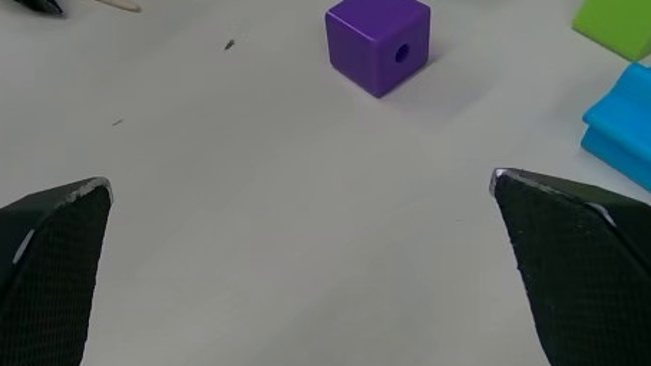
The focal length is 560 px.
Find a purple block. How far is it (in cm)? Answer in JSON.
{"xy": [379, 30], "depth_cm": 20.2}
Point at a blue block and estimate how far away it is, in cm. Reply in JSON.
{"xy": [648, 127], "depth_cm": 16.9}
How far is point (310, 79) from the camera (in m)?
0.235
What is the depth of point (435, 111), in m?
0.211
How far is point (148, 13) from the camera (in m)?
0.292
